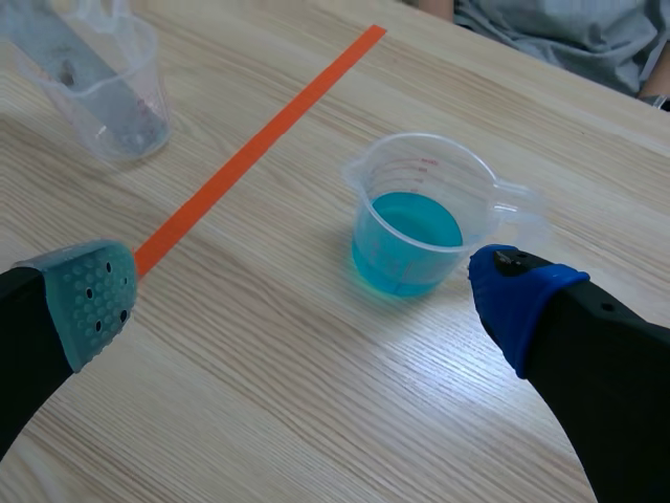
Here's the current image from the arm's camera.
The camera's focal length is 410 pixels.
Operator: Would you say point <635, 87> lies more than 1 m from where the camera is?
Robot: No
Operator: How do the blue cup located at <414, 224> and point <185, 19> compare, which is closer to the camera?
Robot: The blue cup located at <414, 224>
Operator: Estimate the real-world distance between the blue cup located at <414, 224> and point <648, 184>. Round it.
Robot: Approx. 0.26 m
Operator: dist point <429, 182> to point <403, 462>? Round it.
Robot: Approx. 0.19 m
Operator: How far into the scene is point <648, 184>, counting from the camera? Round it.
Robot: Approx. 0.39 m
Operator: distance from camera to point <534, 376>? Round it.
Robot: Approx. 0.09 m
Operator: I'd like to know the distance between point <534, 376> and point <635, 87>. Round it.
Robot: Approx. 0.84 m
